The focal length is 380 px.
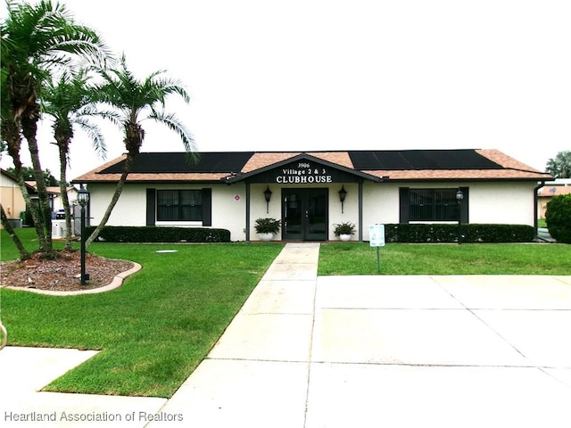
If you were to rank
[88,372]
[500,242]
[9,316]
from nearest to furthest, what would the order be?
[88,372]
[9,316]
[500,242]

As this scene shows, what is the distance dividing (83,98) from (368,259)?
9.35m

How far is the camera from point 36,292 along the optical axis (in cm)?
702

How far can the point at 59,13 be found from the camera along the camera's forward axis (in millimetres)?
7891

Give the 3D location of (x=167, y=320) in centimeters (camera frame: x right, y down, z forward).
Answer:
(-168, 152, 542)

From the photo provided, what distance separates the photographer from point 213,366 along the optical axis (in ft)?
13.1

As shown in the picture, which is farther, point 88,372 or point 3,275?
point 3,275

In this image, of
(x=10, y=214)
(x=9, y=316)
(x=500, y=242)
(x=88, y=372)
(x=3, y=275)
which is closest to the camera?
(x=88, y=372)

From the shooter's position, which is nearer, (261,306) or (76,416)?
(76,416)

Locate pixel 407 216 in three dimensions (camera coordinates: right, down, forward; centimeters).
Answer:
(553, 10, 1733)

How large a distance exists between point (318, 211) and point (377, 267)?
8358 millimetres

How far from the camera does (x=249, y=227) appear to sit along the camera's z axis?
17.1m

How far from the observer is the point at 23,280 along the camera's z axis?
777cm

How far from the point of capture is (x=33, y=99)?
316 inches

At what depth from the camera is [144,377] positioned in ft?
11.8

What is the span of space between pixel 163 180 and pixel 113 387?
15.1 m

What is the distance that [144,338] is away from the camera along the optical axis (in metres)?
4.72

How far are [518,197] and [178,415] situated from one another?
712 inches

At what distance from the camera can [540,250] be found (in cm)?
1320

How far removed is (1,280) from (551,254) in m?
14.8

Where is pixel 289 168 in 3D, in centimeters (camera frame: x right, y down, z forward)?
(17, -195, 1622)

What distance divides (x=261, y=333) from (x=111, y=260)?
6.71 metres

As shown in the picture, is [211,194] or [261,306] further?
[211,194]
